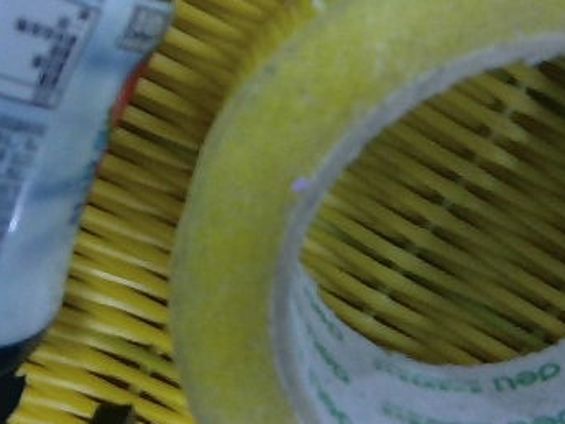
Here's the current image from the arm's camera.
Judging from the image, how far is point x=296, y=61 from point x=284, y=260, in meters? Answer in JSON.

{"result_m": 0.031}

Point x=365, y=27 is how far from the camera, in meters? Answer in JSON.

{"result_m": 0.105}

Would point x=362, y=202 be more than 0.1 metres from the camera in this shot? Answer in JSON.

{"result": true}

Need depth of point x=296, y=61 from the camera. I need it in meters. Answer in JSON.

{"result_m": 0.107}

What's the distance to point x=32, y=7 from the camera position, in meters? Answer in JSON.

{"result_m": 0.102}

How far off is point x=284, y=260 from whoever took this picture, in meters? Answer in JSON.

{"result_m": 0.118}

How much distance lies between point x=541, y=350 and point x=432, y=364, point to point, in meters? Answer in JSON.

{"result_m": 0.024}

